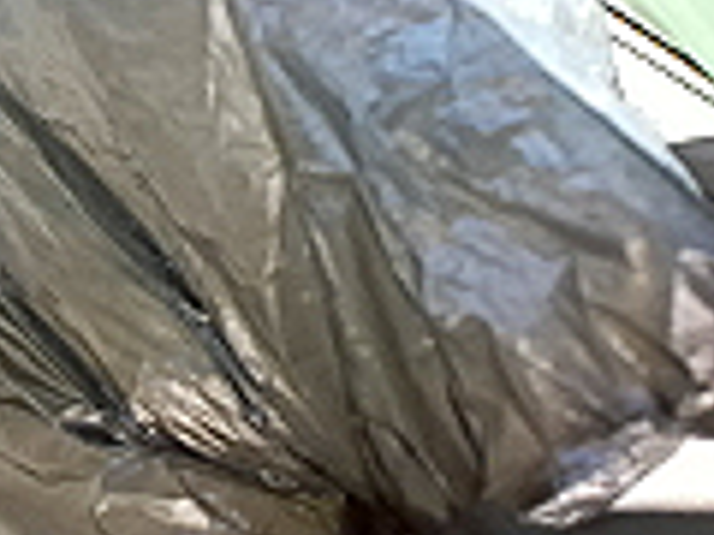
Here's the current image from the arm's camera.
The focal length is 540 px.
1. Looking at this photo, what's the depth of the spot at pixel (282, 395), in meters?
Depth: 0.130 m.
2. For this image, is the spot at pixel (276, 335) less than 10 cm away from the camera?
nope
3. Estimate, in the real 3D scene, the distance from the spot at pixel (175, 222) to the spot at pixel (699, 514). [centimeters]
Around 11.8 cm.
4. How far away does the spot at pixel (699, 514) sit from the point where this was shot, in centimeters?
About 8.8 cm from the camera.
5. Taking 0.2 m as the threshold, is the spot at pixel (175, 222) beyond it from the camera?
nope
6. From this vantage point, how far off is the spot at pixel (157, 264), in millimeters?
141 mm, roughly.
